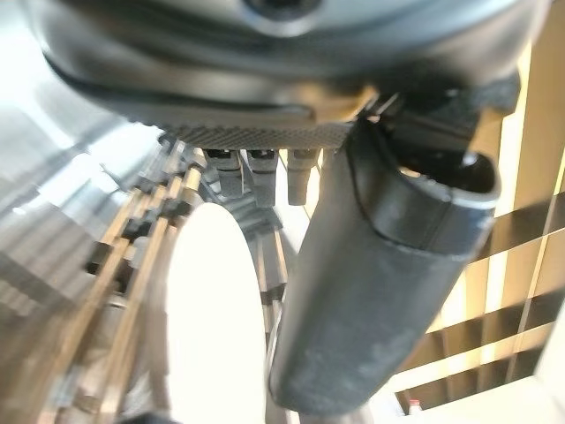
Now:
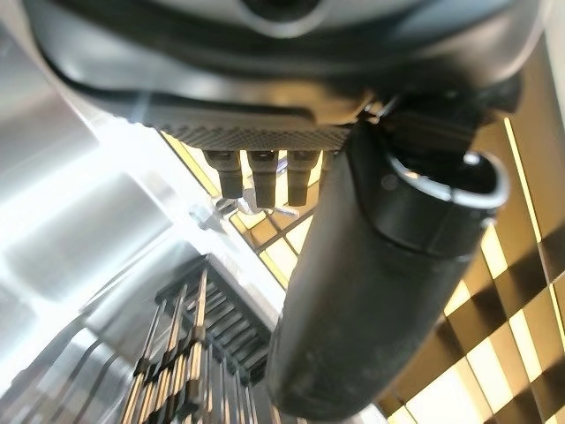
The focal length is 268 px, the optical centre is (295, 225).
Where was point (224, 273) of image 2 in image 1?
hidden
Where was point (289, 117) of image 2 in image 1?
on the gripper
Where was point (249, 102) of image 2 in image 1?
on the gripper
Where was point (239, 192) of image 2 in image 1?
on the gripper
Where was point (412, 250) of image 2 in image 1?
on the gripper
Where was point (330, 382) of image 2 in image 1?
on the gripper
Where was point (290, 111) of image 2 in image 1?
on the gripper
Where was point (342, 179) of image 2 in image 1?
on the gripper
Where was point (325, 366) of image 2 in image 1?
on the gripper
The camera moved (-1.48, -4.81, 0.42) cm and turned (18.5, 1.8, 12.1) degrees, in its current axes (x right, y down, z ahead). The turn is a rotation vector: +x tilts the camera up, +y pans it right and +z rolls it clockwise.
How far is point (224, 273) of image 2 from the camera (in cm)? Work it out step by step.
Same point in image 1: hidden, so can't triangulate
Depth by eye ~ 39.2 cm
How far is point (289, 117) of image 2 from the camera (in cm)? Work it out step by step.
Same point in image 1: it moves with the camera, so can't triangulate
Depth by eye ~ 6.3 cm
